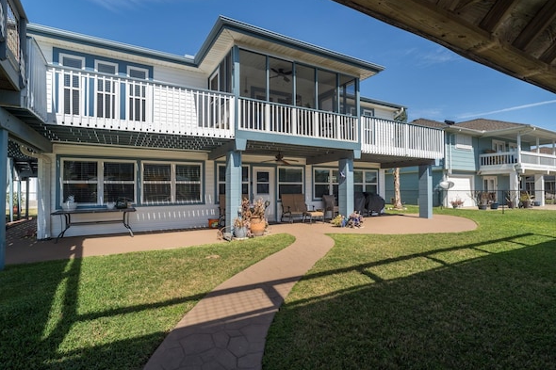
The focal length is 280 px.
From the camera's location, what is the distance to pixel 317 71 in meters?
9.86

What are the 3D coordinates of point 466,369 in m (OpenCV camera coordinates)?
(1.68, 1.64, 2.49)

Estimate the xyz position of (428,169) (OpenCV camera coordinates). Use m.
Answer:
(6.89, -0.70, 12.71)

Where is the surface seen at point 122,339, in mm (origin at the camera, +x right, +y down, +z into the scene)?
(-1630, 1615, 3011)

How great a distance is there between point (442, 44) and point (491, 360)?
112 inches

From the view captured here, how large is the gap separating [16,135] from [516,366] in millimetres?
8323

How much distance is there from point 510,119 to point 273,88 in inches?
1038

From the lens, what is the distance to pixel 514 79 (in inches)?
96.6

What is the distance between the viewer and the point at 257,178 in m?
11.9

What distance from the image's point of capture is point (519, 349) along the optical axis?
9.06 ft

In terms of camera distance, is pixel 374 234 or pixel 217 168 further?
pixel 217 168

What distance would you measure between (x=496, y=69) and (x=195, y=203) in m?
9.72

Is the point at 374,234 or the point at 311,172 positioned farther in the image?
the point at 311,172

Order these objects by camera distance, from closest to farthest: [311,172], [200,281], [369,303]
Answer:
[369,303] → [200,281] → [311,172]

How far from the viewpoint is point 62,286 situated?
450 cm

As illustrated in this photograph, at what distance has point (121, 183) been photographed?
9.51 meters

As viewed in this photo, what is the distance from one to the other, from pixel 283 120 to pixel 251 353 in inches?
291

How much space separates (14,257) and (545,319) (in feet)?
31.4

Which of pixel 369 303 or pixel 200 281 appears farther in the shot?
pixel 200 281

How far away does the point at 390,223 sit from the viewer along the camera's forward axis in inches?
444

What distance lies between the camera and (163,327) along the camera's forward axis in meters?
3.27

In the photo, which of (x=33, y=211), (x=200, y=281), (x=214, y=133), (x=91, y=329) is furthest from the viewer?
(x=33, y=211)

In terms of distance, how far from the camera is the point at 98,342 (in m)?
2.96
